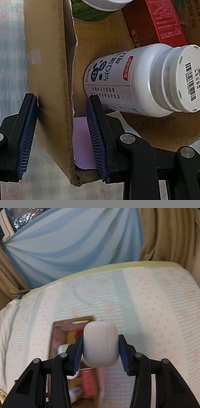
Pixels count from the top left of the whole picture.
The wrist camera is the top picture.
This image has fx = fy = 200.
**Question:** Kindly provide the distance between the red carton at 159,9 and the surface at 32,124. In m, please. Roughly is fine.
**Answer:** 0.15 m

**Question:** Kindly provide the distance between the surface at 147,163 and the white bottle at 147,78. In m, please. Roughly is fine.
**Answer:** 0.05 m

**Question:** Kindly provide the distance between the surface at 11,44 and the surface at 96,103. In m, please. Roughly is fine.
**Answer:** 0.09 m

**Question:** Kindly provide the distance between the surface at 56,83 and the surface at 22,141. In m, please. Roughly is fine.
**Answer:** 0.03 m

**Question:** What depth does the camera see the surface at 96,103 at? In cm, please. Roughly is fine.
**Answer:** 11 cm

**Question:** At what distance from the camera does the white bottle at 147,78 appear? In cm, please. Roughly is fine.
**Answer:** 11 cm

